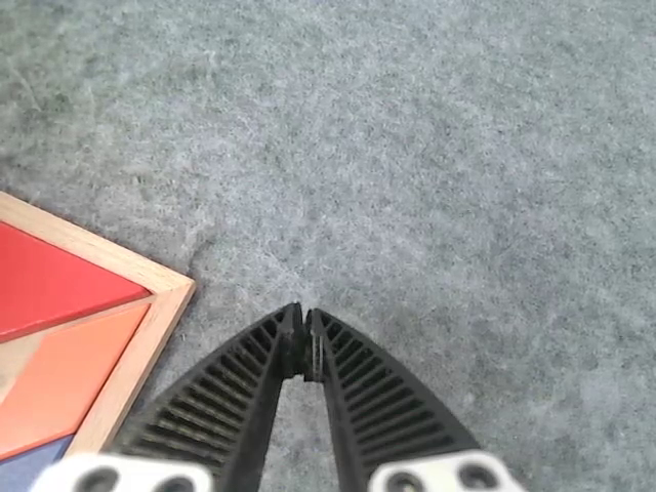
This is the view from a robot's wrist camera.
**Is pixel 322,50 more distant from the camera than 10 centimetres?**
yes

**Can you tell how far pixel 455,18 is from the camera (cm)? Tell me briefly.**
Maybe 25.4 centimetres.

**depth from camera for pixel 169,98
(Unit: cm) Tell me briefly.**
About 20.8 centimetres from the camera.

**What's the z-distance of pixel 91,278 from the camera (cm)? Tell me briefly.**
About 17.2 centimetres.

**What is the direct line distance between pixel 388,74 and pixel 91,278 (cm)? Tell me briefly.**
approx 16.5 centimetres

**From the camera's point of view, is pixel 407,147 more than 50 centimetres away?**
no

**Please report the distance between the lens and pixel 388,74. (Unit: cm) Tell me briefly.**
Around 23.4 centimetres.

